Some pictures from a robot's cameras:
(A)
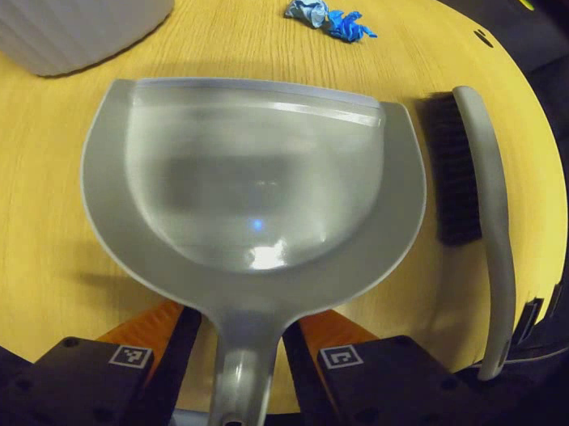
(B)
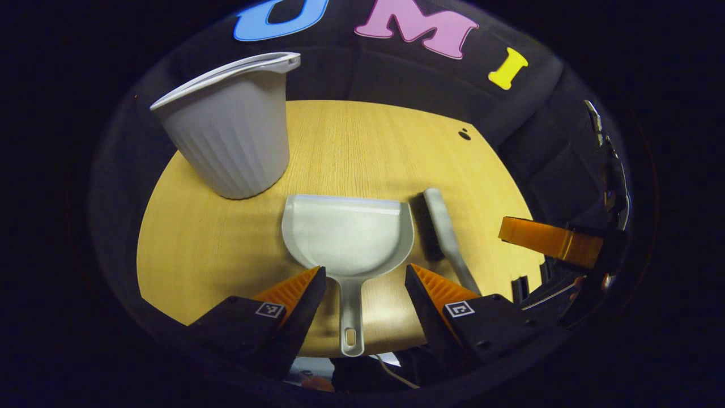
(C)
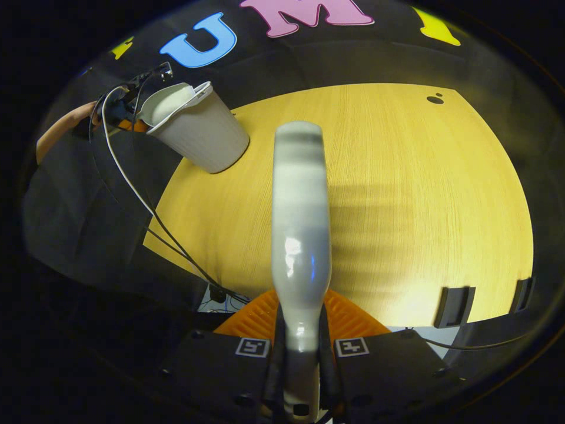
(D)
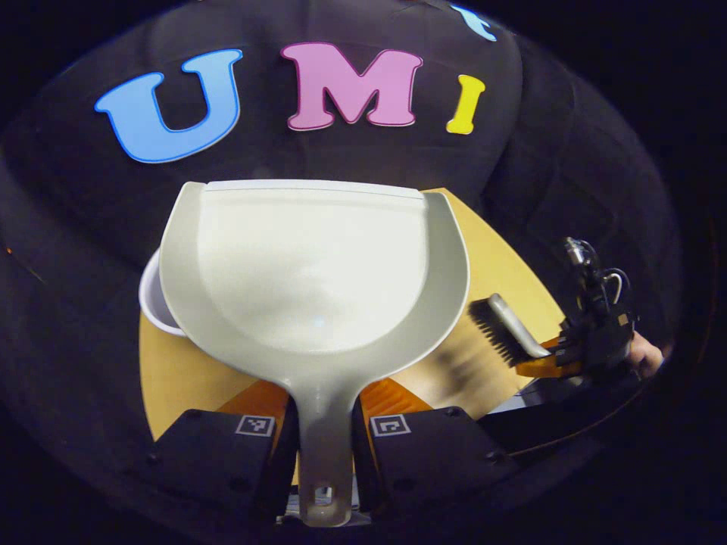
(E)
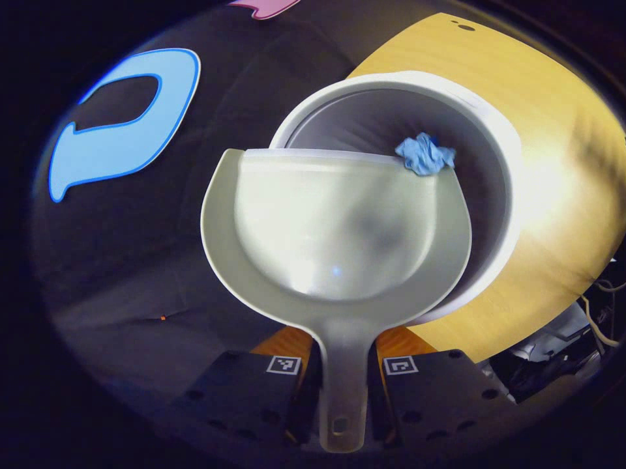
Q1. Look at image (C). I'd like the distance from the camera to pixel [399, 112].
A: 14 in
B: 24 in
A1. A: 14 in

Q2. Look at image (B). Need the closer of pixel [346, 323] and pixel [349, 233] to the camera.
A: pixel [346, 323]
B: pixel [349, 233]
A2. A: pixel [346, 323]

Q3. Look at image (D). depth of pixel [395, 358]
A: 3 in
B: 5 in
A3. B: 5 in

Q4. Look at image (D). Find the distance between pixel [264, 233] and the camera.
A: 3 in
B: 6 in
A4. B: 6 in

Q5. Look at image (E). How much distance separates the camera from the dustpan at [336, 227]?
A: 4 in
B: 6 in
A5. B: 6 in

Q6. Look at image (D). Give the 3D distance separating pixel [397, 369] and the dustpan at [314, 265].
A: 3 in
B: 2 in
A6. A: 3 in

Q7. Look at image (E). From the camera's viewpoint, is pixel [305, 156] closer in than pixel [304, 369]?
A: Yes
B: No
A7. B: No

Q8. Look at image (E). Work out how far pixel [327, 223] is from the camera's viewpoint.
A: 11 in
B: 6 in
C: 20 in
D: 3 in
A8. B: 6 in

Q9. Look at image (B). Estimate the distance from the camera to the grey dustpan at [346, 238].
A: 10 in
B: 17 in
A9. A: 10 in

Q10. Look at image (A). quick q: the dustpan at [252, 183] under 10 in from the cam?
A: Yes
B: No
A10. A: Yes

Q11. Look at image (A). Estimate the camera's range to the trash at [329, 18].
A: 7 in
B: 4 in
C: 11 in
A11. A: 7 in

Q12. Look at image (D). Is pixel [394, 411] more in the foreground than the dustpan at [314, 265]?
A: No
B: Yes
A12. B: Yes

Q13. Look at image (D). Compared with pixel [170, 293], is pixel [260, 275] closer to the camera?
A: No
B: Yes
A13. A: No

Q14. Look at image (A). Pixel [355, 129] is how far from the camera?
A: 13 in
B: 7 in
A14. B: 7 in

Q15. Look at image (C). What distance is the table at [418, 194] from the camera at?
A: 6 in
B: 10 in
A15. B: 10 in

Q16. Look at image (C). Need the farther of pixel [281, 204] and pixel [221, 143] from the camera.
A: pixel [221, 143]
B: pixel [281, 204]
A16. A: pixel [221, 143]

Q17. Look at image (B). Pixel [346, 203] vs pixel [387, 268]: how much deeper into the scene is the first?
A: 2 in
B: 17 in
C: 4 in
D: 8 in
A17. A: 2 in

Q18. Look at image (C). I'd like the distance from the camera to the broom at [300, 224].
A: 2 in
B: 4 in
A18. B: 4 in

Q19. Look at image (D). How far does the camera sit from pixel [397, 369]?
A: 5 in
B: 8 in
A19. A: 5 in

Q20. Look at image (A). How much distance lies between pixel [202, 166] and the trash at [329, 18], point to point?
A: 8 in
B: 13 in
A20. A: 8 in

